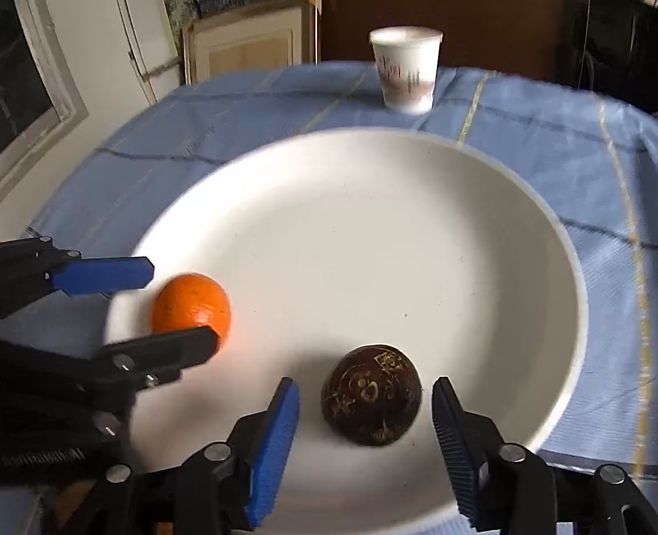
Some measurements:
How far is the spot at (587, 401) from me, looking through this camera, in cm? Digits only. 12.9
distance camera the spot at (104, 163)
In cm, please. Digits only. 41.6
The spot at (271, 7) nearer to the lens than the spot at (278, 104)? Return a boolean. False
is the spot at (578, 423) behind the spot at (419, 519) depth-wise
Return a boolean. True
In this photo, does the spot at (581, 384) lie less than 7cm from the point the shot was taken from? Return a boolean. False
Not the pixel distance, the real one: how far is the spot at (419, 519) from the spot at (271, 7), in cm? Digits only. 143.5
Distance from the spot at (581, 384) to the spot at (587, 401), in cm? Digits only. 1.0
